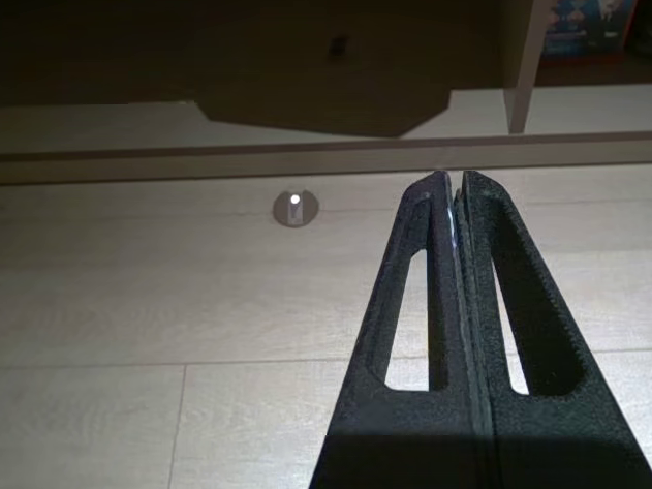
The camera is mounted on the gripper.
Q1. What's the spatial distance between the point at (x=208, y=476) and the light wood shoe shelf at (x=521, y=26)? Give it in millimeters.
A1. 574 millimeters

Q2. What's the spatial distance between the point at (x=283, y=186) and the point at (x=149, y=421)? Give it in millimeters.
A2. 322 millimeters

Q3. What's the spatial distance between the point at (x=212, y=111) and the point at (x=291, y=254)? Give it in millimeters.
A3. 206 millimeters

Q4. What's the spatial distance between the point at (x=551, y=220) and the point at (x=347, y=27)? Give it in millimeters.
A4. 368 millimeters

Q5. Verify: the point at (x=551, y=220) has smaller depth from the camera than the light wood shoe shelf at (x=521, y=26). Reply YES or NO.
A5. NO

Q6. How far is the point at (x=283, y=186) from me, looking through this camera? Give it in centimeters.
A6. 88 centimeters

